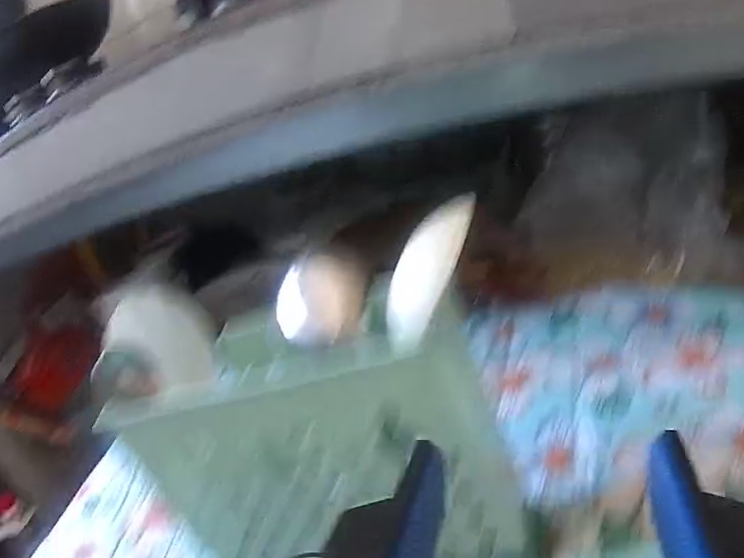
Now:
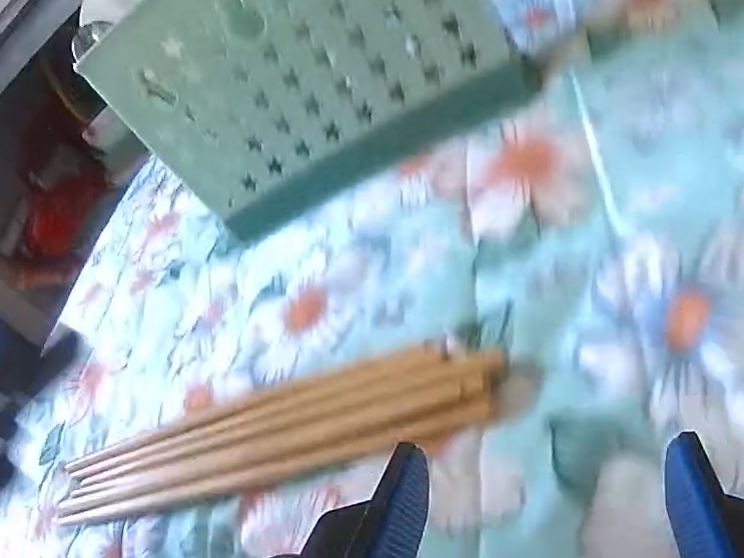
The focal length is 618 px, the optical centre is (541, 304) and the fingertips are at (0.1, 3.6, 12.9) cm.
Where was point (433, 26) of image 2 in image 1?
[459, 512]
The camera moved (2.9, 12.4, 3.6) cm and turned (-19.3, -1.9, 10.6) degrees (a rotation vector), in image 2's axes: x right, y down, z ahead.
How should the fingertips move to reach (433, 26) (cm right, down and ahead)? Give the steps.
Same point in image 1: (459, 512)
Lens distortion: too large to triangulate
Depth by eye ≈ 24.2 cm
Right of the camera ≈ -4.6 cm
Down from the camera ≈ -11.9 cm
Offset = (right, down, depth) - fingertips = (-4.6, -11.9, 24.2) - (0.1, 3.6, 12.9) = (-4.7, -15.5, 11.3) cm
Would closing now pinch that exact spot? no
